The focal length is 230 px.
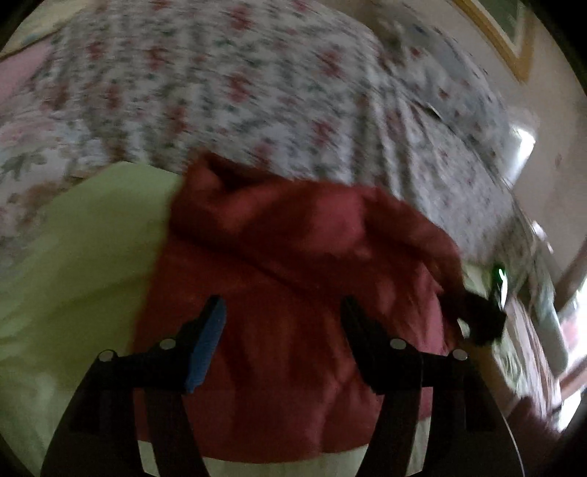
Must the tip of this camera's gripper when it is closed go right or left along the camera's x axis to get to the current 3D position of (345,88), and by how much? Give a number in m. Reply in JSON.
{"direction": "right", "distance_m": 0.090}

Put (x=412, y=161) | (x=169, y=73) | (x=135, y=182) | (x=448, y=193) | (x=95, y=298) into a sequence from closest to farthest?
(x=95, y=298)
(x=169, y=73)
(x=135, y=182)
(x=412, y=161)
(x=448, y=193)

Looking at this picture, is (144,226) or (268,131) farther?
(268,131)

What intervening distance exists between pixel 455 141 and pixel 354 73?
339 mm

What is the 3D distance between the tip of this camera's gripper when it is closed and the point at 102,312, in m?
0.207

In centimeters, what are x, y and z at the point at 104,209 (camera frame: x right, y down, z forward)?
(-25.1, -4.4, 24.5)

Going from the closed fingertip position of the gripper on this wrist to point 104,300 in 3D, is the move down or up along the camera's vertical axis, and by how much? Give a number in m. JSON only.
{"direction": "down", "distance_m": 0.032}

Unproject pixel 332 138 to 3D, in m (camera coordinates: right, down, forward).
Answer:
(0.076, -0.159, 0.321)

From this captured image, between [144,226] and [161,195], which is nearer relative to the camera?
[144,226]

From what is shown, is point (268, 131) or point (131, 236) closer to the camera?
point (131, 236)

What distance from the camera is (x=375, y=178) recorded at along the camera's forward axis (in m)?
0.373

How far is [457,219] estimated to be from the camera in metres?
0.483

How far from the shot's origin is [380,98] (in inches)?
10.96

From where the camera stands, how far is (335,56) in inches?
9.19

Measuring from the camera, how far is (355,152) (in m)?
0.340

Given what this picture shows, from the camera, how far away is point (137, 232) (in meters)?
0.252

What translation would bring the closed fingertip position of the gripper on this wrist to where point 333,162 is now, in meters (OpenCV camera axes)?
(0.083, -0.163, 0.222)

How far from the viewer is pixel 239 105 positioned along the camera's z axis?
0.276 meters

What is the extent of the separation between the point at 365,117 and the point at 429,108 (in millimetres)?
187

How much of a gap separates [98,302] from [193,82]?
308mm

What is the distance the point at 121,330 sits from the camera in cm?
18.0

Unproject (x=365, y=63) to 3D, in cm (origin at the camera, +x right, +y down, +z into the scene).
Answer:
(12.1, -26.0, 24.1)

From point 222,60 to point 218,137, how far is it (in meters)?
0.119

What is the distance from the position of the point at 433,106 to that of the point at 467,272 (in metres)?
0.500

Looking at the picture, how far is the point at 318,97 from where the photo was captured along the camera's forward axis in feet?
0.903

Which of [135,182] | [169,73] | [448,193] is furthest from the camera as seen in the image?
[448,193]

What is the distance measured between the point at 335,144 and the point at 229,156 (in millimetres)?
167
